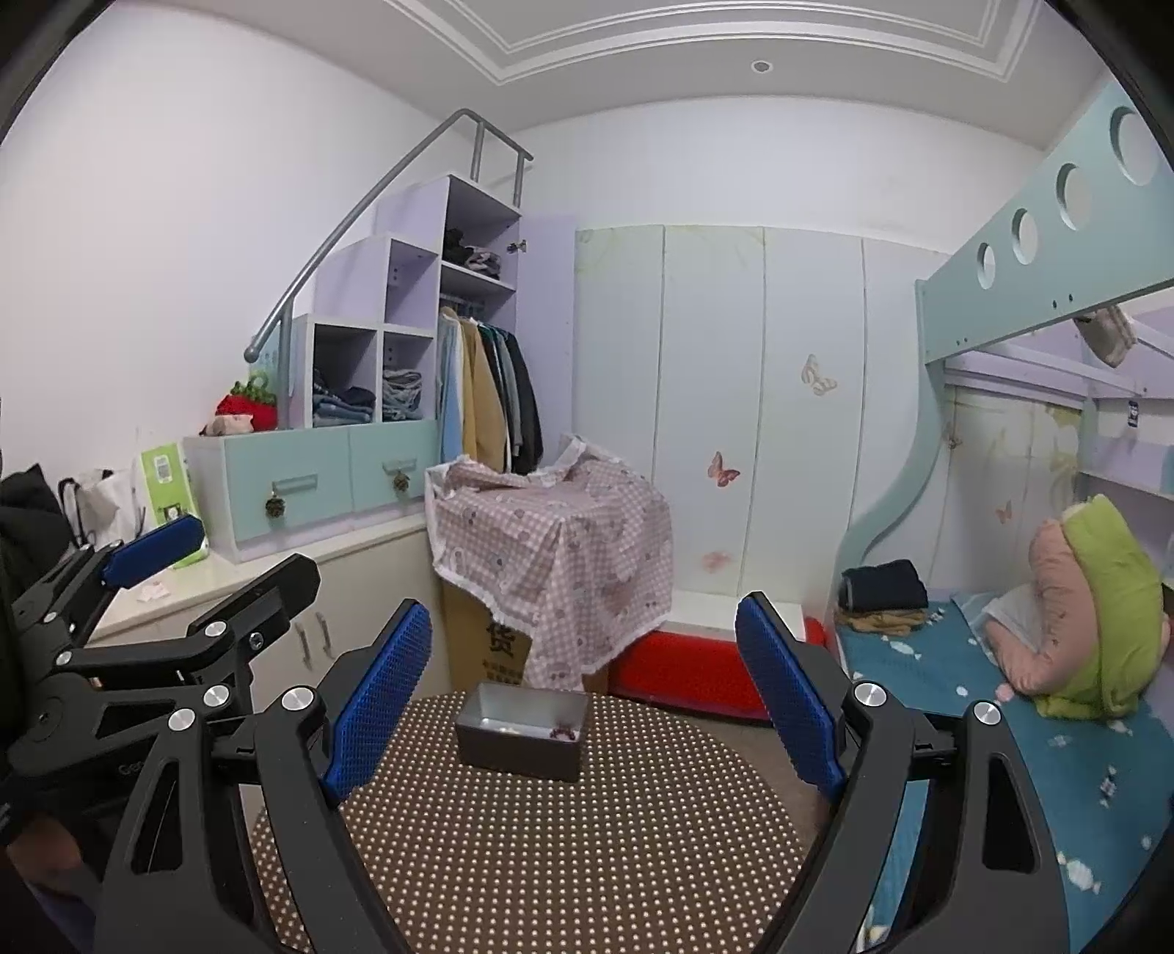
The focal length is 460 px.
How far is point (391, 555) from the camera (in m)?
1.190
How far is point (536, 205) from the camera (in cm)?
186.1
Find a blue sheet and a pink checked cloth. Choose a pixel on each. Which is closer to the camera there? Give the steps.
Blue sheet: pixel (939, 667), depth ≈ 97.5 cm
Pink checked cloth: pixel (564, 551), depth ≈ 113.9 cm
Compare the depths: 97.5 < 113.9
Answer: blue sheet
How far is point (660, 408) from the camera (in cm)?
176.3
